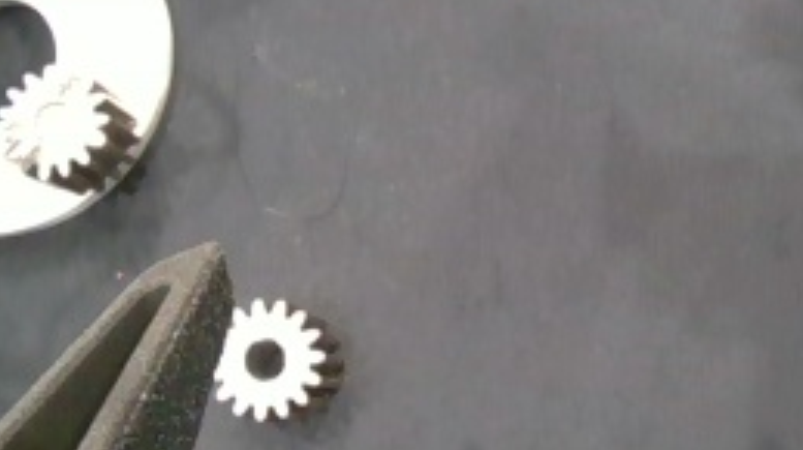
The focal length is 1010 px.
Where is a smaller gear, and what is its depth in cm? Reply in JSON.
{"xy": [277, 370], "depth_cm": 35.6}
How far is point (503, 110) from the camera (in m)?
0.376
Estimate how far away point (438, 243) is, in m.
0.372
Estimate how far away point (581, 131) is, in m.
0.372
